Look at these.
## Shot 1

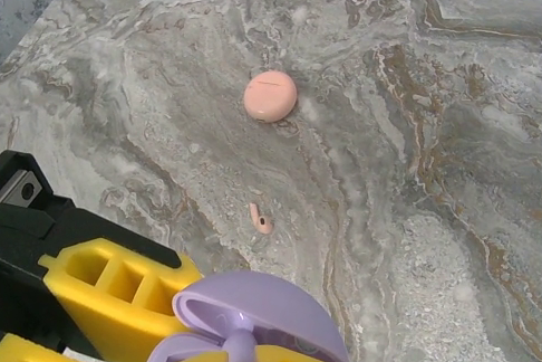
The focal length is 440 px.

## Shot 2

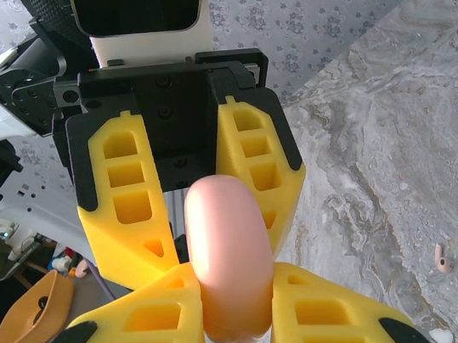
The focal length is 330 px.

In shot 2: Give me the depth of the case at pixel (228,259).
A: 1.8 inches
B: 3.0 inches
B

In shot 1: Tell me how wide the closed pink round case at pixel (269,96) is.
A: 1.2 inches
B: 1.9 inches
B

